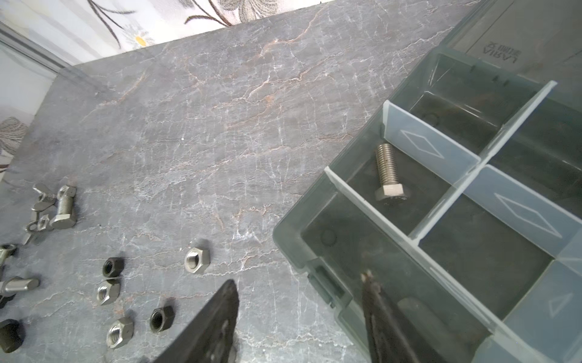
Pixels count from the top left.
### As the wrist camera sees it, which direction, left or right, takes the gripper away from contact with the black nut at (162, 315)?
right

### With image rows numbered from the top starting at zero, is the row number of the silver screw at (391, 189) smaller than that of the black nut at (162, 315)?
yes

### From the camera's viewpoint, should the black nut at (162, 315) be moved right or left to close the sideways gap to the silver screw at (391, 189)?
right

